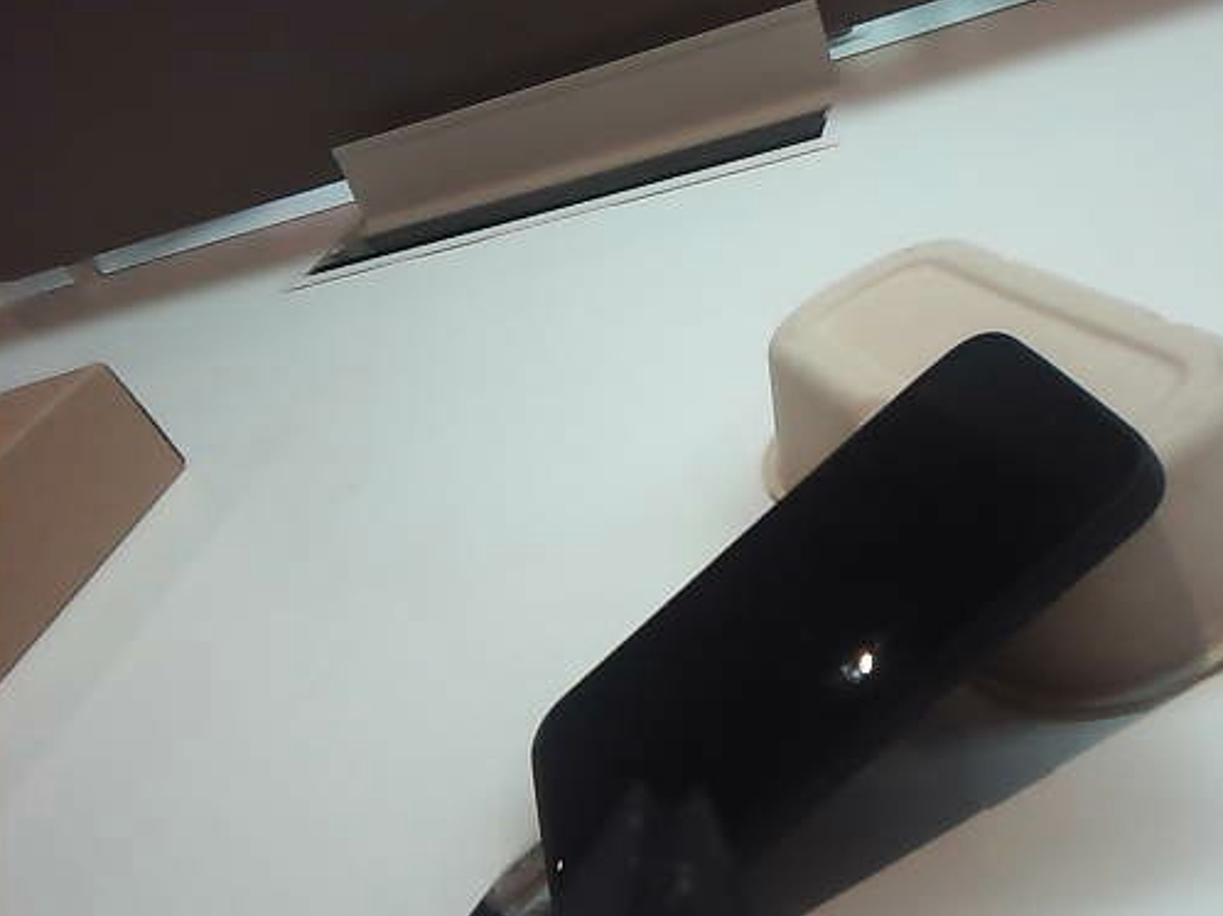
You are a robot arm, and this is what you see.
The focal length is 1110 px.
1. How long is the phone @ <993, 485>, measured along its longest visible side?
It's about 16.4 cm long.
